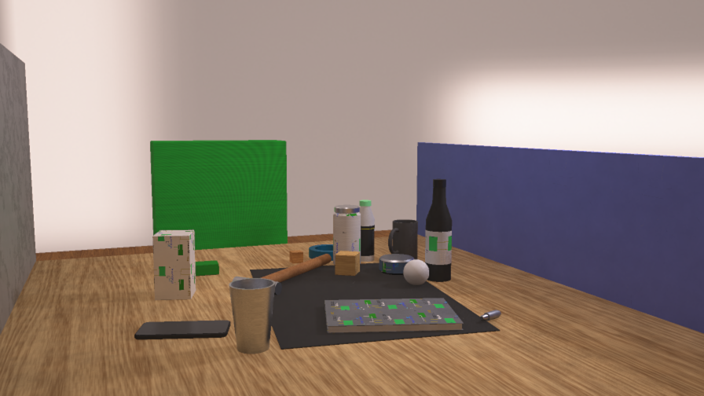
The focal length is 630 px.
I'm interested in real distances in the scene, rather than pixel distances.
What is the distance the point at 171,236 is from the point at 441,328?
566mm

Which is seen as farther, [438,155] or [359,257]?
[438,155]

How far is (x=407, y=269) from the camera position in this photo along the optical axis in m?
1.374

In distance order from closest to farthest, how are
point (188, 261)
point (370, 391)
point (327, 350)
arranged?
1. point (370, 391)
2. point (327, 350)
3. point (188, 261)

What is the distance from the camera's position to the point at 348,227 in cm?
154.0

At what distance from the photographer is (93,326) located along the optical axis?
110.8cm

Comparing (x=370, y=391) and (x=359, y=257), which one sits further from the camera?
(x=359, y=257)

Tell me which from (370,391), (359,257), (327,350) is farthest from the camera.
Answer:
(359,257)

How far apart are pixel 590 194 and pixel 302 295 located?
2.086ft

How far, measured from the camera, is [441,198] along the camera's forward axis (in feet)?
4.658

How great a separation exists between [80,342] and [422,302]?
609 mm

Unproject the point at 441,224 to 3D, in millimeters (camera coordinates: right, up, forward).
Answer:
(202, -59, 1412)

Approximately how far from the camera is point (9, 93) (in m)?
1.300

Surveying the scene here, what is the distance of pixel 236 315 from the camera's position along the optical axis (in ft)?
3.189

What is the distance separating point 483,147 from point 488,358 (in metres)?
0.823

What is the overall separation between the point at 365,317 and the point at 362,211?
0.544 meters

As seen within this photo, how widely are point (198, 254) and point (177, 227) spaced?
86.7cm

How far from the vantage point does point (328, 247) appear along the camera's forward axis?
1736 millimetres

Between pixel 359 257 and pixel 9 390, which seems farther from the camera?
pixel 359 257

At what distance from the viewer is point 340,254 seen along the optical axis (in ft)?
4.879

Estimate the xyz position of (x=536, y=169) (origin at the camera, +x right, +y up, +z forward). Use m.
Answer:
(0.432, 0.067, 1.474)

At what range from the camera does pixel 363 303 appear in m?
1.201

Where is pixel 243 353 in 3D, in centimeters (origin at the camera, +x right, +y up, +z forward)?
(-17.0, -24.2, 97.9)
